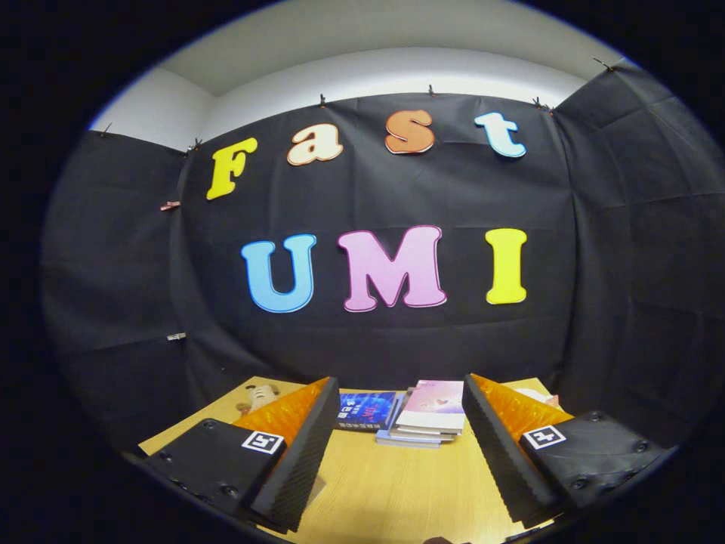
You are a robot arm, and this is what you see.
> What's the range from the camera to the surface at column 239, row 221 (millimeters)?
1014
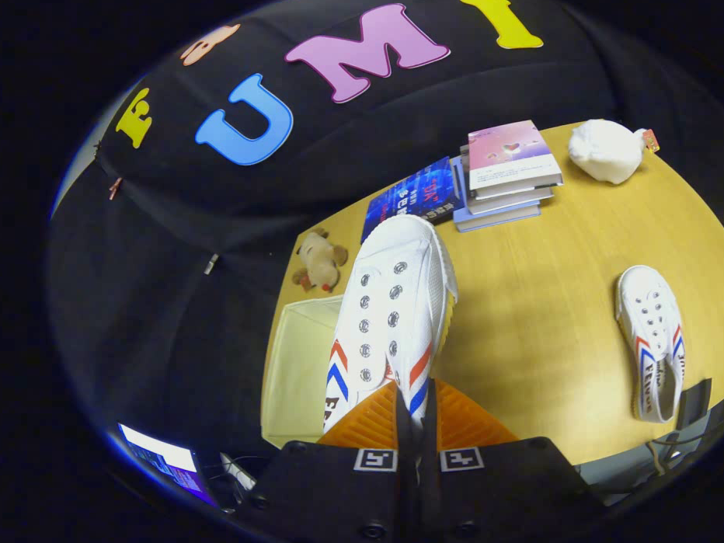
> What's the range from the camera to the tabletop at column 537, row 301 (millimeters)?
303
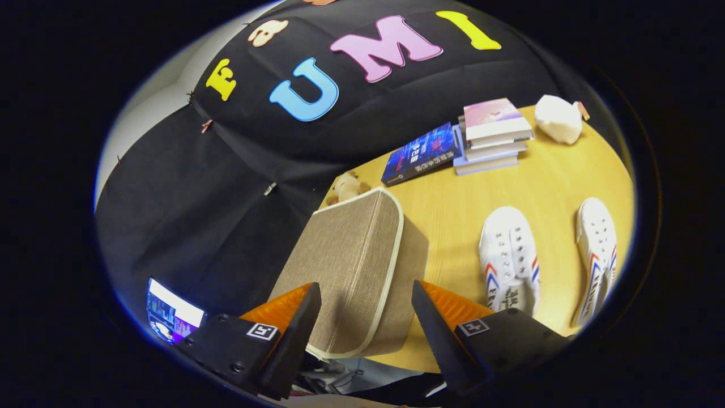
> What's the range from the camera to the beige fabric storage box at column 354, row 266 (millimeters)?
205
